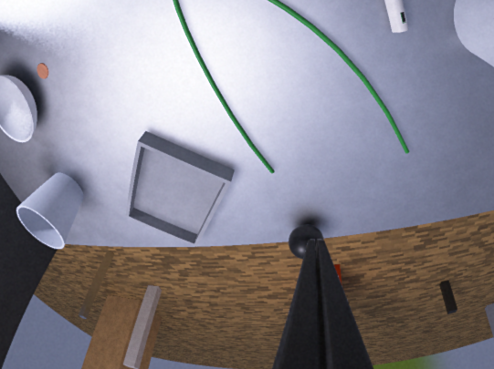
Is the battery on the gripper's right or left side? Tell me briefly. Easy: right.
What's the camera depth reading for the ball? A rough figure will do. Tell me briefly. Around 327 millimeters.
How far must I push the gripper forward so the fingertips line up with the coin? A rough figure will do. Tell me briefly. Something like 175 millimeters.
